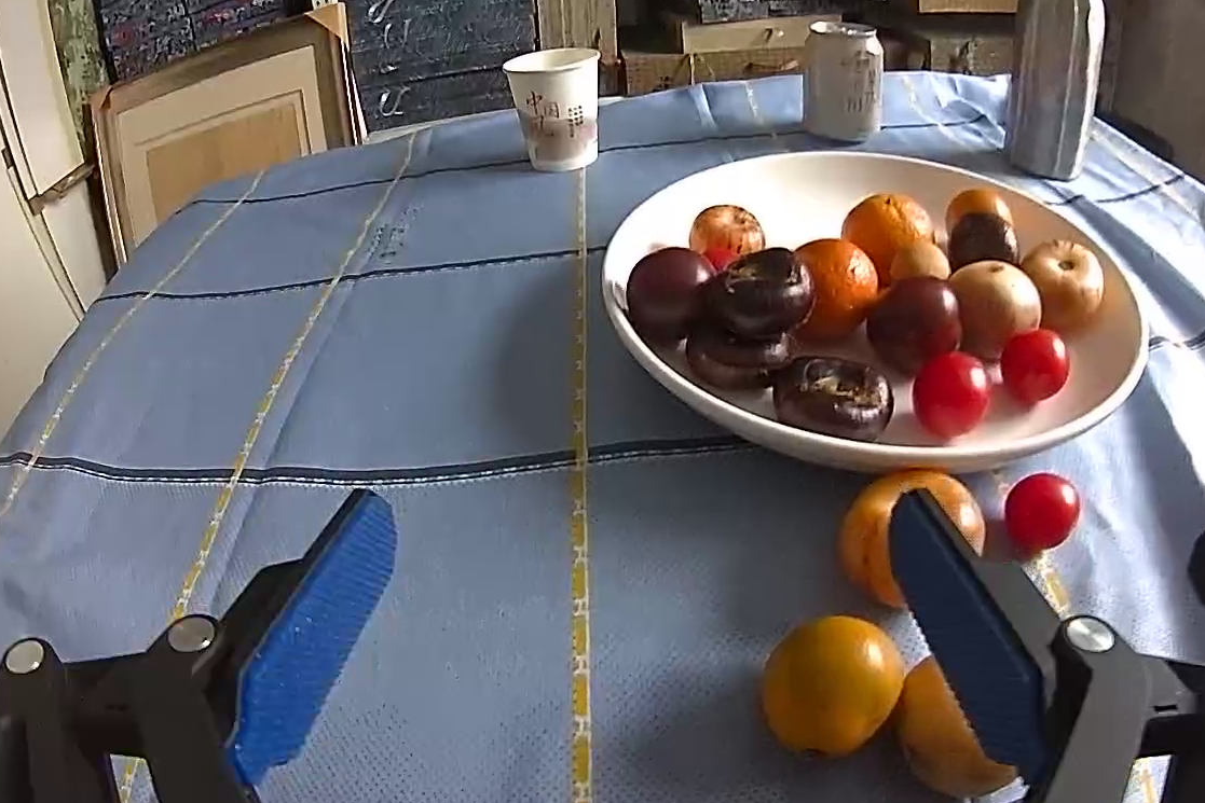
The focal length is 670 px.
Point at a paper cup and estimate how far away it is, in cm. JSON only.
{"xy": [556, 88], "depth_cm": 45.6}
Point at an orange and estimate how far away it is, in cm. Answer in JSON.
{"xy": [832, 677], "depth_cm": 14.1}
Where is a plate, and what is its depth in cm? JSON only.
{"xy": [802, 195], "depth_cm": 38.4}
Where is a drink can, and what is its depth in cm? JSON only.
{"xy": [844, 55], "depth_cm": 46.2}
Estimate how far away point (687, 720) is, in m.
0.163
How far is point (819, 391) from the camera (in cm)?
22.5
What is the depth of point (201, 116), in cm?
110.1
